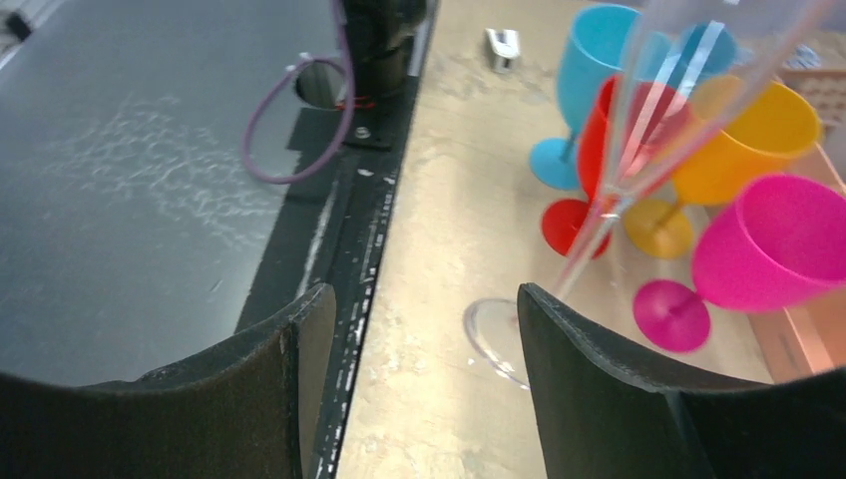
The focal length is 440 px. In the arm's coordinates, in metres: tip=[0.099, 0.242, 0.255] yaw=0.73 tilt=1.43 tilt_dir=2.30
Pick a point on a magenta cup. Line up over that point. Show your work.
Magenta cup: pixel (765, 220)
Going straight down, the gripper lands at: (423, 416)
Gap right in the image ≈ 0.253 m
Gap up in the image ≈ 0.117 m
Image right, in the arm's axes = (cos(yaw), sin(yaw)) = (cos(0.73), sin(0.73)) = (0.745, 0.667)
Image up, in the arm's axes = (-sin(yaw), cos(yaw)) = (-0.667, 0.745)
Move = gap right × image right + gap up × image up = 0.253 × (0.745, 0.667) + 0.117 × (-0.667, 0.745) = (0.110, 0.256) m
New position = tip + move = (0.099, 0.242) + (0.110, 0.256) = (0.209, 0.498) m
Distance to move = √(0.110² + 0.256²) = 0.279 m
Already lined up (within 0.02 m)? 0.279 ≥ 0.02, so no
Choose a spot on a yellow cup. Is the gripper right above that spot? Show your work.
Yellow cup: pixel (770, 135)
Going straight down, the gripper lands at: (423, 416)
Gap right in the image ≈ 0.278 m
Gap up in the image ≈ 0.192 m
Image right, in the arm's axes = (cos(yaw), sin(yaw)) = (cos(0.73), sin(0.73)) = (0.745, 0.667)
Image up, in the arm's axes = (-sin(yaw), cos(yaw)) = (-0.667, 0.745)
Move = gap right × image right + gap up × image up = 0.278 × (0.745, 0.667) + 0.192 × (-0.667, 0.745) = (0.079, 0.328) m
New position = tip + move = (0.099, 0.242) + (0.079, 0.328) = (0.178, 0.570) m
Distance to move = √(0.079² + 0.328²) = 0.337 m
Lined up (within 0.02 m)? 0.337 ≥ 0.02, so no
